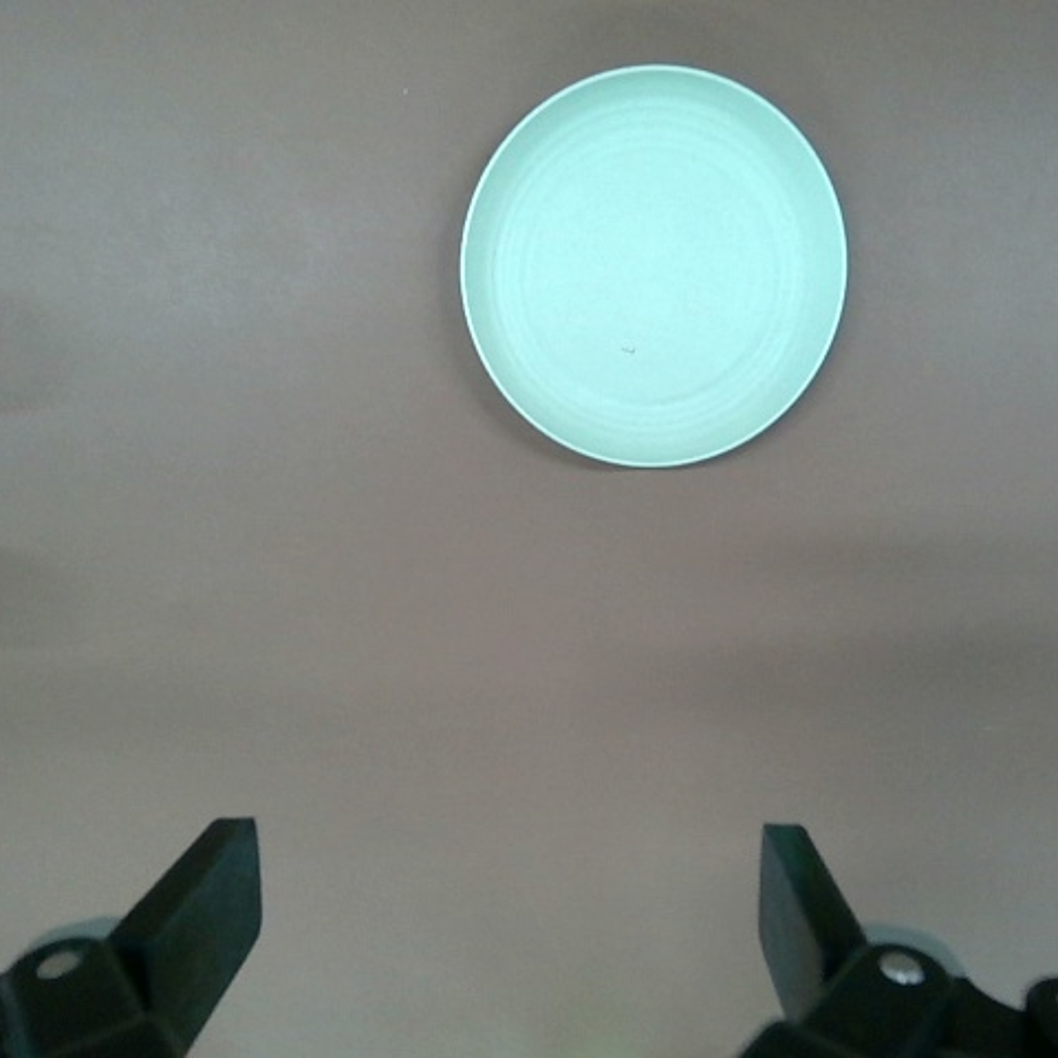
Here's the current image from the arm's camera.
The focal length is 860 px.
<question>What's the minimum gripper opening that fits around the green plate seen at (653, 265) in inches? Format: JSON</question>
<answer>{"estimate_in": 8.9}</answer>
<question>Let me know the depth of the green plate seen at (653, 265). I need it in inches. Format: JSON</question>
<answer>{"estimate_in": 20.3}</answer>
